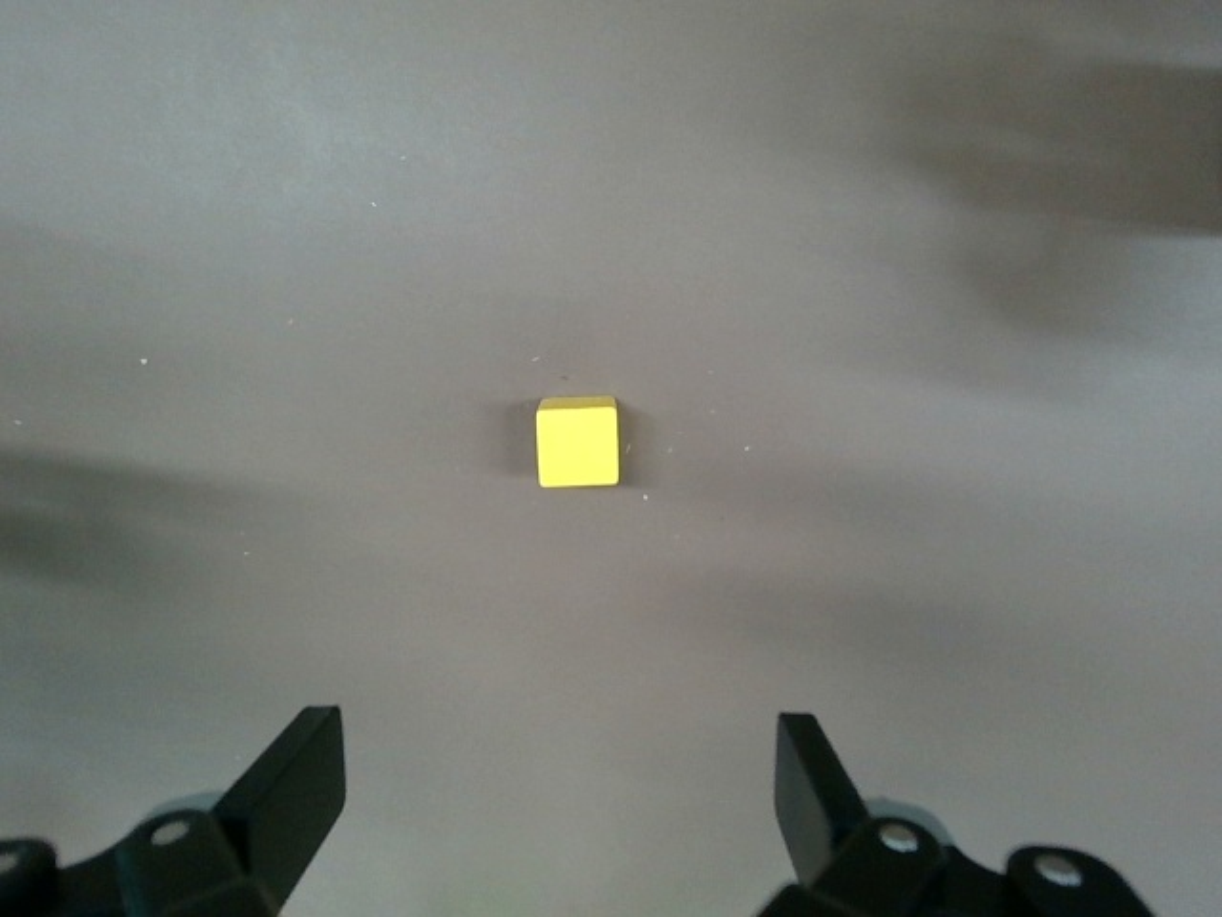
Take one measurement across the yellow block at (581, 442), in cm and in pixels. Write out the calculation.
True size ~ 5.3 cm
Endpoints: (535, 442), (621, 442)
Size in the image = 621 - 535 = 86 px
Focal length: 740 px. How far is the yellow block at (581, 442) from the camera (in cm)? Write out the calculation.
Distance from the camera = focal length * true size / size in the image = 740 * 5.3 / 86 = 45.6 cm
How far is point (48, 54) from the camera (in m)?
0.448
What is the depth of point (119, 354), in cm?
49.2
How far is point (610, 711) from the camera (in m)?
0.555
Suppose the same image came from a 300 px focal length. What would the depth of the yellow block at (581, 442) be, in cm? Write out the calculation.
Distance from the camera = focal length * true size / size in the image = 300 * 5.3 / 86 = 18.5 cm
